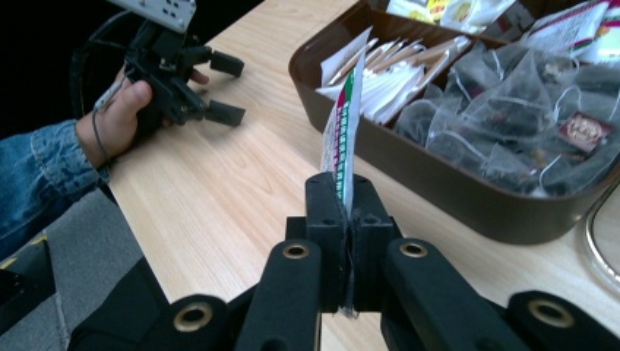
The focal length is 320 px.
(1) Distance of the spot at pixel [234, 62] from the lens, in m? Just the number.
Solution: 0.404
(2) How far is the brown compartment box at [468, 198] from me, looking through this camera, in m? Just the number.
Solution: 0.196
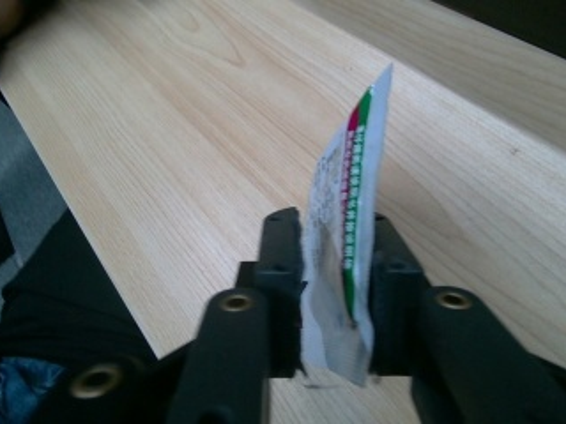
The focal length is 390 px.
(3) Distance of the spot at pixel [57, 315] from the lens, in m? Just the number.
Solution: 0.299
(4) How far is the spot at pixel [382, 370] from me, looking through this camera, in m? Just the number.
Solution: 0.074
